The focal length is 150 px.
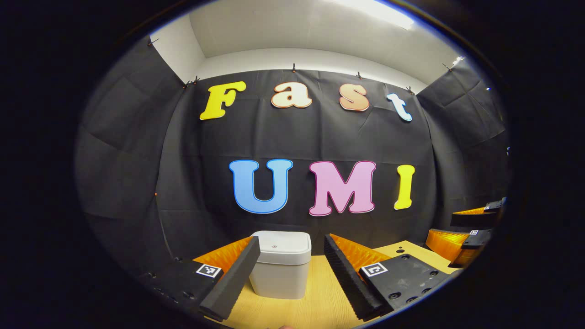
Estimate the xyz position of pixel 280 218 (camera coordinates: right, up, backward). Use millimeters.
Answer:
(-63, -295, -725)

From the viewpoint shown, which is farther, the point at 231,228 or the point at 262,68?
the point at 262,68

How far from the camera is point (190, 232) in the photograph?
658mm

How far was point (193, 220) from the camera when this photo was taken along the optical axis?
69.2cm

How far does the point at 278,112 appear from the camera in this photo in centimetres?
75.4

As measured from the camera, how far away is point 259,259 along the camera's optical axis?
0.32 meters

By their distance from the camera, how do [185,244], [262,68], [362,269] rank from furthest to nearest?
1. [262,68]
2. [185,244]
3. [362,269]

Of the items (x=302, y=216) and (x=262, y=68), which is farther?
(x=262, y=68)

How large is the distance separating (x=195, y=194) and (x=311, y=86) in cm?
103.0

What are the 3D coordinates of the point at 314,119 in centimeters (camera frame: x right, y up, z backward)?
(12.1, 31.0, -74.5)

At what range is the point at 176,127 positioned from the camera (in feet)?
2.31

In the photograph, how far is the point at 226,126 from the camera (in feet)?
2.48

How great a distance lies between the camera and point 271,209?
71.7 cm

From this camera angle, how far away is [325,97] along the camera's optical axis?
0.76 meters

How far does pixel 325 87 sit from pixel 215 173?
885 mm

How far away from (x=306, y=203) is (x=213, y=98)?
0.96 metres

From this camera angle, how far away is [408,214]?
66.9 cm

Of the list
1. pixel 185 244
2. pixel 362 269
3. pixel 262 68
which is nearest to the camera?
pixel 362 269

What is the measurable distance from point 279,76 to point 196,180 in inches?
36.22

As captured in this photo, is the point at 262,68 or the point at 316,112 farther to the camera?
the point at 262,68

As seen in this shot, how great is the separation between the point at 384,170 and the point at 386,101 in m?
0.55

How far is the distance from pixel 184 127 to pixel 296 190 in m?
0.86

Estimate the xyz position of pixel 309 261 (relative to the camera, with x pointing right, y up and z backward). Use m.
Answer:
(0.049, -0.302, -0.340)
